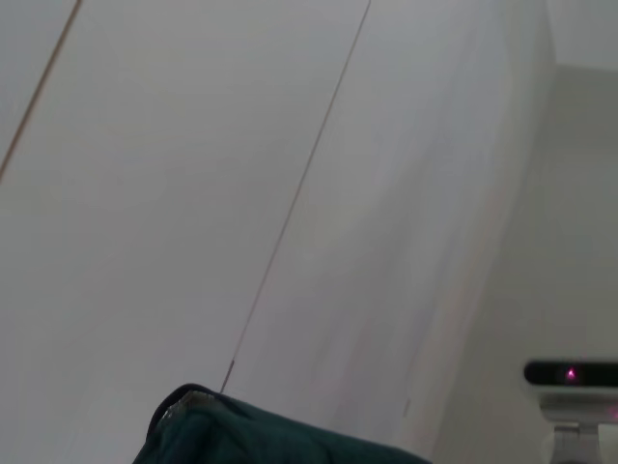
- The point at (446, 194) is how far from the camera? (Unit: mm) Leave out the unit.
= 1208
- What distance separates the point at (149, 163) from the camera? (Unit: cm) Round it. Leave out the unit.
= 55
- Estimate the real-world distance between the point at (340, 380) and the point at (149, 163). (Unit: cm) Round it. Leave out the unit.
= 61
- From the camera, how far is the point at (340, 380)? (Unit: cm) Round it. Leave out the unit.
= 102
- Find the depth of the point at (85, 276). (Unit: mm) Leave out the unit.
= 522
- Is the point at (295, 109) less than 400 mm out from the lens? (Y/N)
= N
